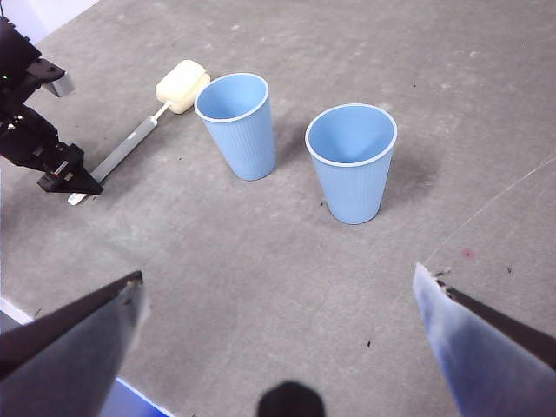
Q: Would lining up on the blue ribbed cup at (232, 106) mean heading right? True or false?
A: False.
Q: Determine the axial distance between the fingertips and the blue ribbed cup at (232, 106).
A: 0.361 meters.
